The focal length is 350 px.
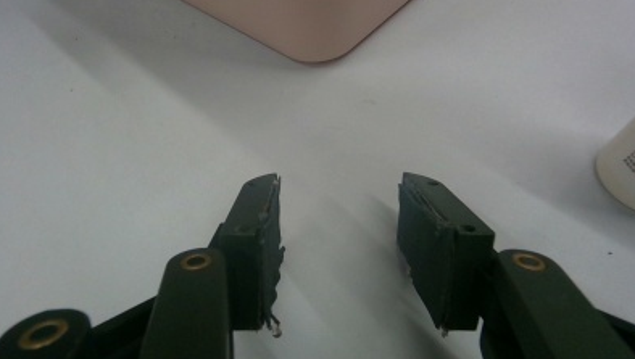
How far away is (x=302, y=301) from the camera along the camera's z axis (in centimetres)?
10.5

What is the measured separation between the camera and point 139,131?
0.148 meters

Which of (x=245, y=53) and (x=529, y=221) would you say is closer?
(x=529, y=221)

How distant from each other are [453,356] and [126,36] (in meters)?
0.207

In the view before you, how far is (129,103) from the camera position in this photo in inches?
6.19

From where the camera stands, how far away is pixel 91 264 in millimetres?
118

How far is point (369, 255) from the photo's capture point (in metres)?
0.111

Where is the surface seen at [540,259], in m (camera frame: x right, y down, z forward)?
(0.042, 0.015, 0.066)

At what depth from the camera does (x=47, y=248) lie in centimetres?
12.3

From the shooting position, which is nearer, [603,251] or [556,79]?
[603,251]

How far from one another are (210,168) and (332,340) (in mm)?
76

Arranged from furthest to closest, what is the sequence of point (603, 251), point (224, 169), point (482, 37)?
1. point (482, 37)
2. point (224, 169)
3. point (603, 251)

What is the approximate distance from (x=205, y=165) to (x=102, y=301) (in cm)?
5.8

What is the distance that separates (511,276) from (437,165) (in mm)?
67

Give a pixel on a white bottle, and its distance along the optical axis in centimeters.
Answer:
(630,161), 10.3 centimeters

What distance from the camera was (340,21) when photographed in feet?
0.454

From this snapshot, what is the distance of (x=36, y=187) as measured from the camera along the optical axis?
13.8 cm

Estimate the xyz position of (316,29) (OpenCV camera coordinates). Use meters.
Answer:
(0.000, -0.059, 0.137)
